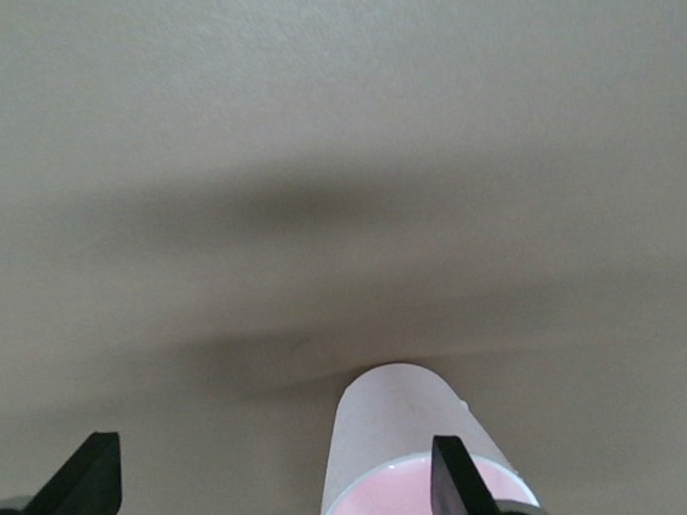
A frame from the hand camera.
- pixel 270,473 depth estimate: 26.6 centimetres.
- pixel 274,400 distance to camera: 25.6 centimetres.
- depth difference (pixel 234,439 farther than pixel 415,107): 3.6 centimetres.
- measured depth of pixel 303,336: 24.8 centimetres.
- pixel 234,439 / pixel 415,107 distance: 17.2 centimetres.
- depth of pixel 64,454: 25.6 centimetres.
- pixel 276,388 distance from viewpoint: 25.4 centimetres.
